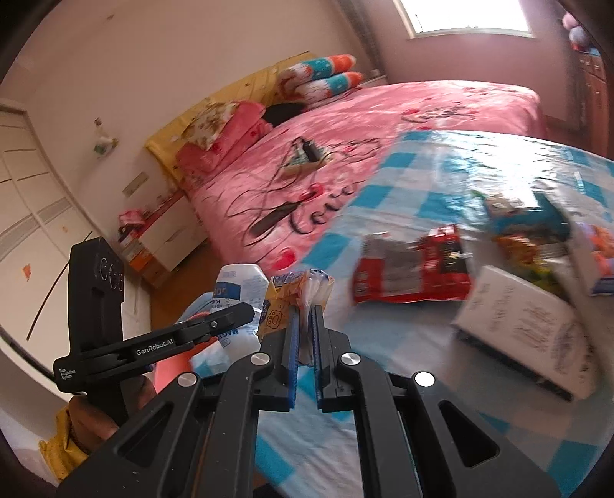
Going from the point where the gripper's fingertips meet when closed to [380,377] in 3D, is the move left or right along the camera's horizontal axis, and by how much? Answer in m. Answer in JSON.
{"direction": "right", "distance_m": 0.021}

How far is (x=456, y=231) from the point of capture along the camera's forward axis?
0.192 metres

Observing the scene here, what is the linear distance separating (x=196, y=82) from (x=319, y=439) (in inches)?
93.91

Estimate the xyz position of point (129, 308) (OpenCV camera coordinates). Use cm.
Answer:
(-129.7, 39.8, 131.4)

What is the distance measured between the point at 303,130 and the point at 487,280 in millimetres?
1300

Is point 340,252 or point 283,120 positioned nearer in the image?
point 340,252

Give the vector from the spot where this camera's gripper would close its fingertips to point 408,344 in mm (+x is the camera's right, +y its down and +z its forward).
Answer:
(76, 35, 35)

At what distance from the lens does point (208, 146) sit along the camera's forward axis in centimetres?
134.1

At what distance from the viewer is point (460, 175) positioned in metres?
0.271

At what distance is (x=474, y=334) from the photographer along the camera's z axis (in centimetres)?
11.9

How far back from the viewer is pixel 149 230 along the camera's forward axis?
58.55 inches

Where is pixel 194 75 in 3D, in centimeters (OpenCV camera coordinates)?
(-102.4, -158.9, 146.9)

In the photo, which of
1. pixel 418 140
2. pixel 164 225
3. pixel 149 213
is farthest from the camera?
pixel 149 213

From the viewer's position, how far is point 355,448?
12.3cm

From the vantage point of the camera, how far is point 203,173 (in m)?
1.439

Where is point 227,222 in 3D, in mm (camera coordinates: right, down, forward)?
(-273, -103, 753)

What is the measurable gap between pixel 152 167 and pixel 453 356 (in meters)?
2.244

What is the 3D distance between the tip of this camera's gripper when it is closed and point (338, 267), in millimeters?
134

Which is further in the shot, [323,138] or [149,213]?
[149,213]

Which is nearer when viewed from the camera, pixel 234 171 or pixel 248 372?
pixel 248 372

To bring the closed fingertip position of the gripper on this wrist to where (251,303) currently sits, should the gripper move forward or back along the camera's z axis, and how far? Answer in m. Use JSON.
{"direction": "forward", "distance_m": 0.070}

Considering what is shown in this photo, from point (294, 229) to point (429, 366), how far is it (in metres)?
0.423

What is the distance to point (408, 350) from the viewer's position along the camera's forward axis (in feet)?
0.529

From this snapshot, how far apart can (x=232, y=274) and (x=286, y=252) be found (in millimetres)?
272

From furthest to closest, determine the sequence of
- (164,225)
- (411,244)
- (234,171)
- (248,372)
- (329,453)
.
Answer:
(164,225) → (234,171) → (411,244) → (329,453) → (248,372)

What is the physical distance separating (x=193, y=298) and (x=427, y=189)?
148.4 cm

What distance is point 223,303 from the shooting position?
0.629ft
